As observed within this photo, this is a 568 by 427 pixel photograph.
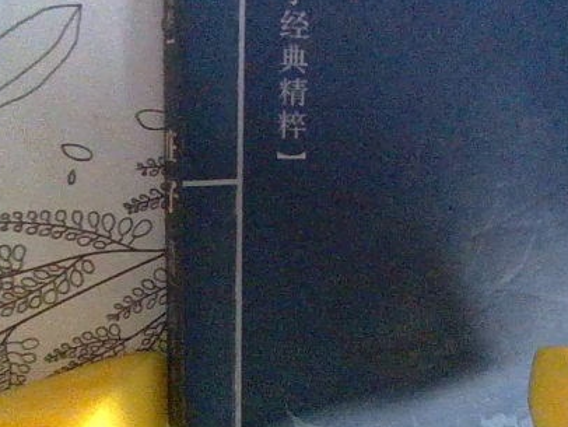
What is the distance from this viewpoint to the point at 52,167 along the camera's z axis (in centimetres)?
8.6

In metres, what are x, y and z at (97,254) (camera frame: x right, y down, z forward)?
(-0.030, 0.006, 0.092)

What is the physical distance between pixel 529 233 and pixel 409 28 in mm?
44

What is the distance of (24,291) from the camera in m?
0.09

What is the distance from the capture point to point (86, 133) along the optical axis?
87mm

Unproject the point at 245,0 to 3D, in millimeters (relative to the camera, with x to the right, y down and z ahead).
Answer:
(-6, -33, 83)

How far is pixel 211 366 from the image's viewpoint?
94 mm

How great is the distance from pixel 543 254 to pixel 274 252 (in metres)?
0.05

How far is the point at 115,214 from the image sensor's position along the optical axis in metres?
0.09

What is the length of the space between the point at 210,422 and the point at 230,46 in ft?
0.20

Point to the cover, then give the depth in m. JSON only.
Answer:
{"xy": [446, 118], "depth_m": 0.092}

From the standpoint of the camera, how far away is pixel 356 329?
98mm

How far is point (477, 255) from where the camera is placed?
0.322 ft

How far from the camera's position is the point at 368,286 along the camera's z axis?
0.10 metres

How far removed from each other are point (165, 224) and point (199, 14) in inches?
1.37
